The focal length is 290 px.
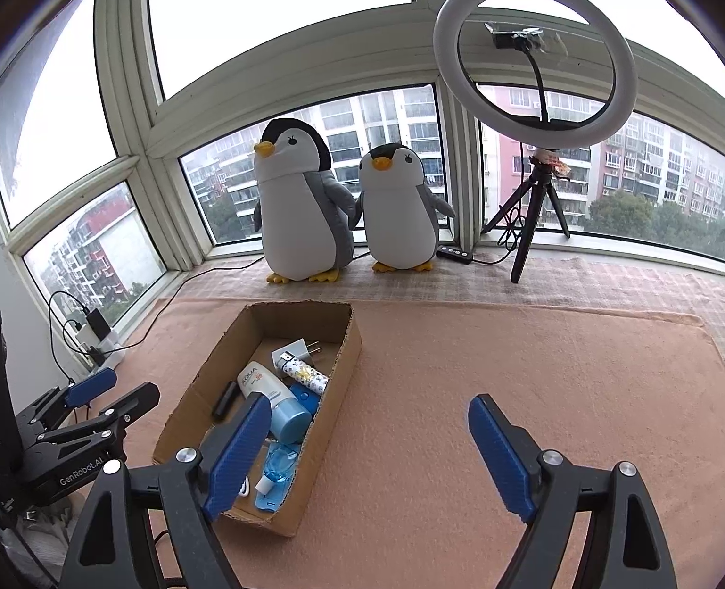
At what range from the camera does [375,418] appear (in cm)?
28.9

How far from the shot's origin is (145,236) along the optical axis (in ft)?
2.074

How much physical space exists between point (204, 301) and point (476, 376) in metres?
0.543

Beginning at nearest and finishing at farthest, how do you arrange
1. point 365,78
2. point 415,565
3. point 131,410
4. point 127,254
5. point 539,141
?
point 131,410 < point 415,565 < point 539,141 < point 365,78 < point 127,254

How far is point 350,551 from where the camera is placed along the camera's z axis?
17.7 centimetres

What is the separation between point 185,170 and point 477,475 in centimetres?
86.6

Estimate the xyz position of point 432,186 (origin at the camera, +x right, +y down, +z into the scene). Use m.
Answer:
(0.131, -0.204, 0.511)

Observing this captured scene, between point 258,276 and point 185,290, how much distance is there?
0.745 feet

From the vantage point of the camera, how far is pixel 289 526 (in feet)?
0.596

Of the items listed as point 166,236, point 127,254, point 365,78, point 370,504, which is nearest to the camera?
point 370,504

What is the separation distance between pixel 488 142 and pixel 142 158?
790 mm

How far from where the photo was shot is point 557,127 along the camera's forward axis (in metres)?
0.281

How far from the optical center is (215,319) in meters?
0.500

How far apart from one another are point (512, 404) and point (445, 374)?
3.39 inches

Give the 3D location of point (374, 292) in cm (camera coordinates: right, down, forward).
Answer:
(2.0, -0.3, 46.8)

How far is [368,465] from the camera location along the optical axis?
0.806 feet

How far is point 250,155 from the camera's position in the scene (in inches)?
22.64

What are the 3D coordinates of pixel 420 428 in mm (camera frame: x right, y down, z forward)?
(58, 135, 268)

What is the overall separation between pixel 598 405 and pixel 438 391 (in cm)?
19.4

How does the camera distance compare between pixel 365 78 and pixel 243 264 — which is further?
pixel 243 264

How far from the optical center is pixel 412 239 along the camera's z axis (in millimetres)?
460

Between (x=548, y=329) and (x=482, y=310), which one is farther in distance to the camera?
(x=482, y=310)

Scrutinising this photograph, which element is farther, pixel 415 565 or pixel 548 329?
pixel 548 329
